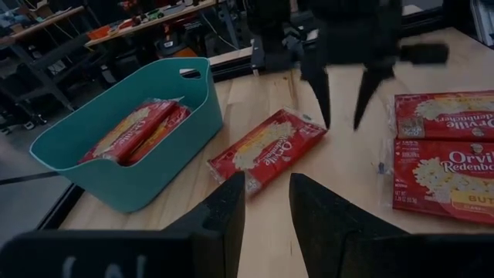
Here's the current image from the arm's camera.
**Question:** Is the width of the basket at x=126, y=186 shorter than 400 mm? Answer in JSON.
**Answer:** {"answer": true}

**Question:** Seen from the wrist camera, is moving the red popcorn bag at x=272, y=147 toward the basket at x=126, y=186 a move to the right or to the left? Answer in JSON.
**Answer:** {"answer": "left"}

